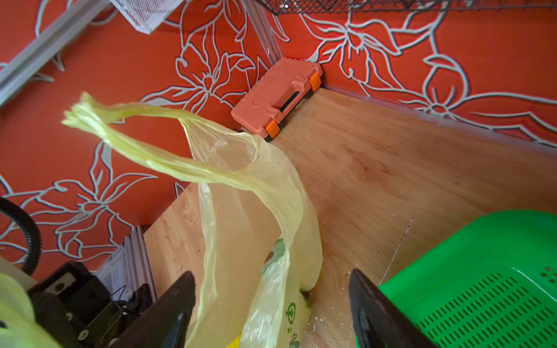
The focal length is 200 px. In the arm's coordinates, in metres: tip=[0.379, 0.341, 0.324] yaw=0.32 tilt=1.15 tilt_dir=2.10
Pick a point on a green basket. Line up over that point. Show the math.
Green basket: pixel (476, 294)
Going straight down, the gripper lands at: (352, 312)
Error right in the image ≈ 0.165 m
Error up in the image ≈ 0.018 m
Image right, in the arm's axes = (cos(yaw), sin(yaw)) = (cos(0.32), sin(0.32)) = (0.949, 0.315)
Image up, in the arm's axes = (-sin(yaw), cos(yaw)) = (-0.315, 0.949)
Move = error right * image right + error up * image up = 0.165 * (0.949, 0.315) + 0.018 * (-0.315, 0.949) = (0.151, 0.069) m
Target = tip + move = (0.379, 0.341) + (0.151, 0.069) = (0.530, 0.410) m
Length of the move = sqrt(0.151^2 + 0.069^2) = 0.166 m
Already lined up (within 0.02 m)? 0.166 >= 0.02, so no
